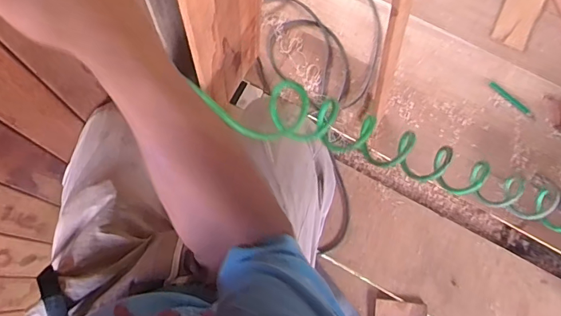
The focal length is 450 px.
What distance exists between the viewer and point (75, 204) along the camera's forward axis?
0.590m

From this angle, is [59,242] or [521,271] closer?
[59,242]

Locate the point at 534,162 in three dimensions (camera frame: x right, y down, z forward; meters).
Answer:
(0.521, 0.009, 0.977)

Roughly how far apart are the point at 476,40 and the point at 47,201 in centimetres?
95.8

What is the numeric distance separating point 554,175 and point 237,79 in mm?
674

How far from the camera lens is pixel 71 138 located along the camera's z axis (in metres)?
0.666

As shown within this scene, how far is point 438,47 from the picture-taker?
1054mm

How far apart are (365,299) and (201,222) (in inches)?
23.35

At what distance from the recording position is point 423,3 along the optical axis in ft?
3.709

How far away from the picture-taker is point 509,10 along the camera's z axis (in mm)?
1073

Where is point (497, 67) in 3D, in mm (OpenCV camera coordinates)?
(484, -205, 1048)

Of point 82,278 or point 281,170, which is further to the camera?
point 281,170

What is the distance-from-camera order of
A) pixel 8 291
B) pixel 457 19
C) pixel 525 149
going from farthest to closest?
pixel 457 19
pixel 525 149
pixel 8 291

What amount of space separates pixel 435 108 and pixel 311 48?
0.995 ft

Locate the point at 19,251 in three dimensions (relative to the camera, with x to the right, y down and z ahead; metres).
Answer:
(-0.413, 0.147, 0.683)

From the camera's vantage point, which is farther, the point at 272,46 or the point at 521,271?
the point at 272,46

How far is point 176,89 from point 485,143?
829mm

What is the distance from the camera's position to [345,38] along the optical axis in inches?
41.14

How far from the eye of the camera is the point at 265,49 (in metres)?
1.039

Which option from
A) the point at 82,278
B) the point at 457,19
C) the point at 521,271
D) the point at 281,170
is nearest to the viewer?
the point at 82,278

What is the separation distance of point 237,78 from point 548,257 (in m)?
0.699

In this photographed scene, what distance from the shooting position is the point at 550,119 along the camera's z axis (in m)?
0.995

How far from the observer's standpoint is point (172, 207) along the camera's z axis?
366mm
